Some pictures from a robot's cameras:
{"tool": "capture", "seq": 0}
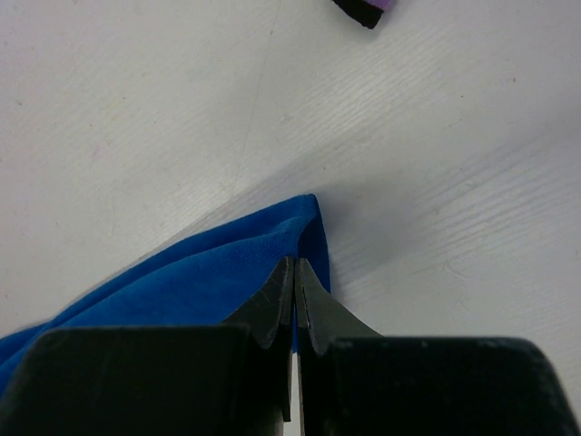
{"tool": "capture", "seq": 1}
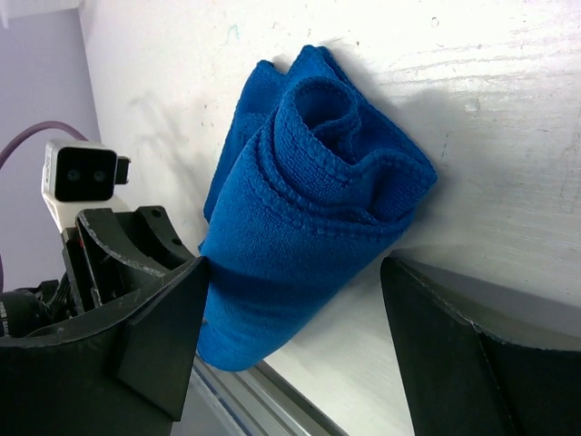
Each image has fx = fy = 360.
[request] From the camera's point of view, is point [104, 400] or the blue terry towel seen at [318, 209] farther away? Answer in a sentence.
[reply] Between the blue terry towel seen at [318, 209] and point [104, 400], the more distant from the lens is the blue terry towel seen at [318, 209].
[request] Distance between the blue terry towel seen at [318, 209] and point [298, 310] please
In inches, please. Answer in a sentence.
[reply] The vector from the blue terry towel seen at [318, 209] to point [298, 310] has a length of 2.1 in.
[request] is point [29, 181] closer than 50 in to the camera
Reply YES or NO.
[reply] YES
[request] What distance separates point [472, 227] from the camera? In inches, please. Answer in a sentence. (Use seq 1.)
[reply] Seen from the camera, point [472, 227] lies at a depth of 4.7 in.
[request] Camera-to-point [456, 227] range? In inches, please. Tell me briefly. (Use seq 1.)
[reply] From the lens, point [456, 227] is about 4.8 in away.
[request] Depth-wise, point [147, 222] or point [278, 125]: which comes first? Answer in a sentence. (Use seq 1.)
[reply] Looking at point [147, 222] and point [278, 125], the camera sits closer to point [278, 125].
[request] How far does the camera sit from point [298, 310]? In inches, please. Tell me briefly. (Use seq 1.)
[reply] Measured from the camera, point [298, 310] is 5.5 in away.
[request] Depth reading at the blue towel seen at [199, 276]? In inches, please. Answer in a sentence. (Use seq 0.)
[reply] Relative to the camera, the blue towel seen at [199, 276] sits at a depth of 9.7 in.
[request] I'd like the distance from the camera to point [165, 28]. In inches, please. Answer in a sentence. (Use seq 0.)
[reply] As far as I can tell, point [165, 28] is 8.8 in from the camera.
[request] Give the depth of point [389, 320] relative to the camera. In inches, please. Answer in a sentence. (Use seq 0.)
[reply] The estimated depth of point [389, 320] from the camera is 9.2 in.
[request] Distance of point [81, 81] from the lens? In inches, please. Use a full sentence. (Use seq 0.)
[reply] The distance from the camera to point [81, 81] comes out to 9.8 in.
